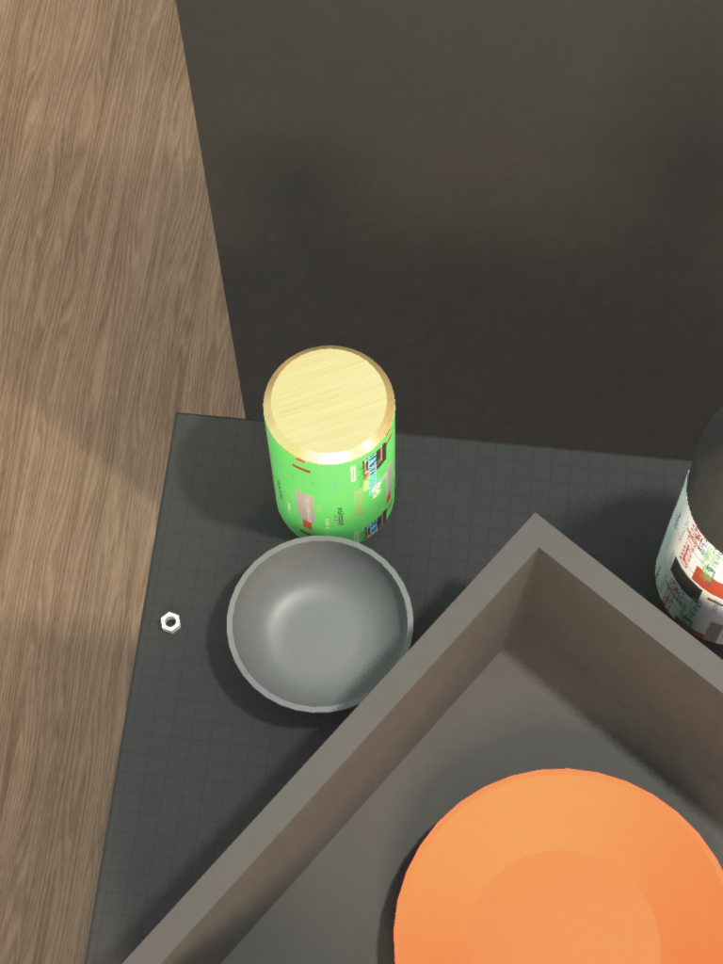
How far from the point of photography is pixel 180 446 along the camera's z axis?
104.6cm

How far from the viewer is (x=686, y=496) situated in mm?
867

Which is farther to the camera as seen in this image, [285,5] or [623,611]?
[285,5]

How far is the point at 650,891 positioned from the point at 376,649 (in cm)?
19.0

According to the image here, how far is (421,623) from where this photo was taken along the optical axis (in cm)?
100.2

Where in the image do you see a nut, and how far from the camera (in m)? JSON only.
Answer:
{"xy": [167, 618], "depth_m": 1.002}

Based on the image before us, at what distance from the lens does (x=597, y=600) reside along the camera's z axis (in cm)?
88.5

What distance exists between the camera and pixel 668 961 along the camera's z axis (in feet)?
3.01

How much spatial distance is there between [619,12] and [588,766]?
39.3 cm

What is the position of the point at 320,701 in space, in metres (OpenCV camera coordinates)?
(-0.022, 0.116, 0.973)

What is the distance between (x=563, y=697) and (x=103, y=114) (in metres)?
1.31

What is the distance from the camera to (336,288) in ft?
4.13

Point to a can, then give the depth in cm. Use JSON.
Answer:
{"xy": [331, 442], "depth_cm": 91.2}

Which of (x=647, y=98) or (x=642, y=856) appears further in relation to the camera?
(x=647, y=98)

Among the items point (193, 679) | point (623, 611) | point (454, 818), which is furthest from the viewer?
point (193, 679)

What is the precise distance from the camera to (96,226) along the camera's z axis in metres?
2.05

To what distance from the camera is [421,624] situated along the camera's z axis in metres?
1.00

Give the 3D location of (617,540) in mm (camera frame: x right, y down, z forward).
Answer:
(141, 32, 1020)

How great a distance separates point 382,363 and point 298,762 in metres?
0.45
